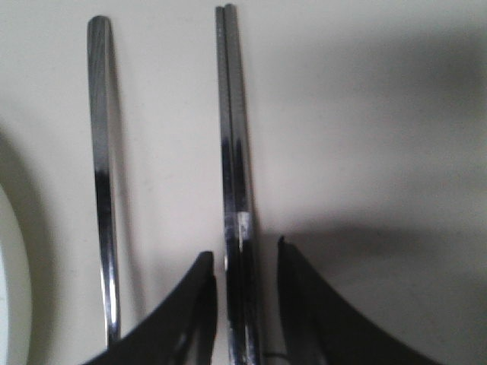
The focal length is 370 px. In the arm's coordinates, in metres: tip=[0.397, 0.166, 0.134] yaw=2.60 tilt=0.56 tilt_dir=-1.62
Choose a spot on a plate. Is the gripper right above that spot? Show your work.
Plate: at (16, 304)
Where the gripper would land: (259, 271)
Offset right in the picture ≈ -0.090 m
Offset up in the picture ≈ -0.011 m
Picture right, in the arm's axes = (cos(yaw), sin(yaw)) = (cos(2.60), sin(2.60)) = (-0.857, 0.516)
Picture up, in the arm's axes = (-sin(yaw), cos(yaw)) = (-0.516, -0.857)
Move = offset right * picture right + offset up * picture up = -0.090 * (-0.857, 0.516) + (-0.011) * (-0.516, -0.857) = (0.083, -0.037) m
Target = tip + move = (0.397, 0.166) + (0.083, -0.037) = (0.480, 0.129) m
Distance to move = sqrt(0.083^2 + (-0.037)^2) = 0.091 m
Lined up (within 0.02 m)? 0.091 >= 0.02, so no
